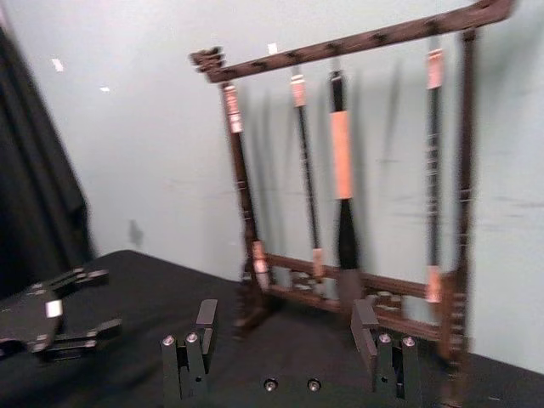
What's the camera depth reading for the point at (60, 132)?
Approximately 86.7 cm
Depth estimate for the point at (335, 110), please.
Approximately 29.8 cm
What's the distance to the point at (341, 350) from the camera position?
Approximately 39.8 cm
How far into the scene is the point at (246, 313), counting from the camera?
Approximately 45.0 cm
